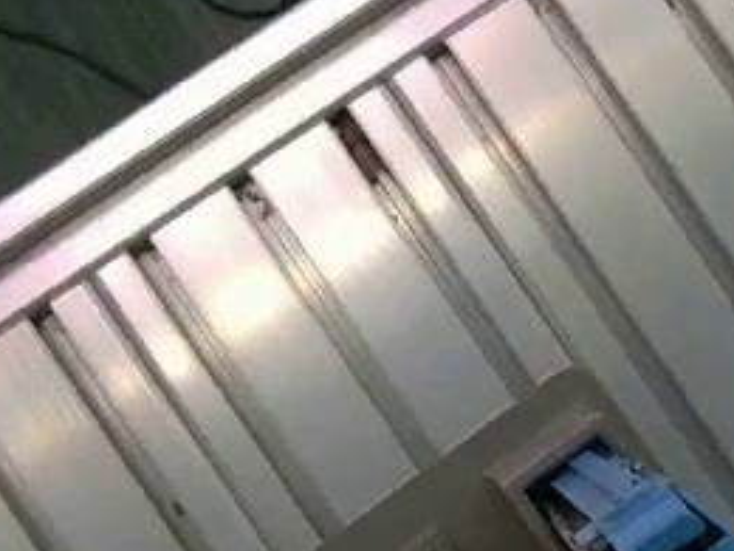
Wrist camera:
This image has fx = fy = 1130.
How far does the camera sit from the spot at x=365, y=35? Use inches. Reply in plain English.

In camera coordinates, the spot at x=365, y=35 has a depth of 15.6 inches.

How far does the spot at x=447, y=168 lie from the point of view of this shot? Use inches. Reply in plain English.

The spot at x=447, y=168 appears at a camera distance of 15.1 inches.

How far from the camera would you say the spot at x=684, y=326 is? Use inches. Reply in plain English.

Along the camera's viewing axis, the spot at x=684, y=326 is 14.8 inches out.

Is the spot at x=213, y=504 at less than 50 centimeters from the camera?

yep

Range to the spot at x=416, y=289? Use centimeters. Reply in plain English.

In this image, the depth of the spot at x=416, y=289 is roughly 37.9 centimeters.

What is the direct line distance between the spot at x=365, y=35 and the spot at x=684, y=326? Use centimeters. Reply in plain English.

The 3D distance between the spot at x=365, y=35 and the spot at x=684, y=326 comes to 14.9 centimeters.

